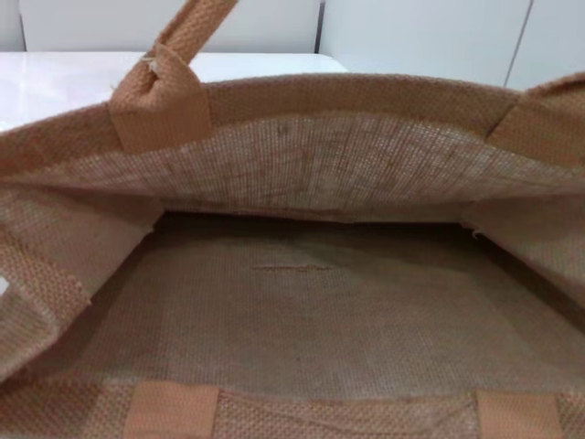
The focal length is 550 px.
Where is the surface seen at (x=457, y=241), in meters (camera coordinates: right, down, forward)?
(0.107, 0.014, 0.374)

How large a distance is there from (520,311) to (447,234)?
0.09m

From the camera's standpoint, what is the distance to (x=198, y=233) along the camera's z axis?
13.75 inches

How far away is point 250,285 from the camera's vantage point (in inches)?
12.35

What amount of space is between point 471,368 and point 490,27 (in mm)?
340

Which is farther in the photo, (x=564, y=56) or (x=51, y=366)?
(x=564, y=56)

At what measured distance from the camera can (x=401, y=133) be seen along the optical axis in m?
0.24

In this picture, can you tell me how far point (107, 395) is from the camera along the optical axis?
24.0 centimetres

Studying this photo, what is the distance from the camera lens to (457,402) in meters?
0.25

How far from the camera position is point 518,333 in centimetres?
29.4

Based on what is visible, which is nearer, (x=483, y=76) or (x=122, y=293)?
(x=122, y=293)

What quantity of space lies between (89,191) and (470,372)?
0.20 meters

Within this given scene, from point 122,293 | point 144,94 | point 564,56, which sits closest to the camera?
point 144,94

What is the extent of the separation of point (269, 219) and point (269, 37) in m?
0.50

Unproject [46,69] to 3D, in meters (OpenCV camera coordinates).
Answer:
(-0.284, -0.170, 0.629)

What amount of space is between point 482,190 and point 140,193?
0.17 m

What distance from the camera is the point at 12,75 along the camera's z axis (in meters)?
0.60

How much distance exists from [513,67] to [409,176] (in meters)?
0.26

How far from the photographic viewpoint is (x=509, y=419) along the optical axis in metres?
0.24

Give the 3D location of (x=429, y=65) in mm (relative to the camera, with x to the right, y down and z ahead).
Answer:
(137, -162, 581)

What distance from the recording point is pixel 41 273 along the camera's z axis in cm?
22.2

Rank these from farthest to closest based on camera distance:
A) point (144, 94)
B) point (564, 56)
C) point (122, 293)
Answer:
1. point (564, 56)
2. point (122, 293)
3. point (144, 94)

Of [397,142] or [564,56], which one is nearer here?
[397,142]
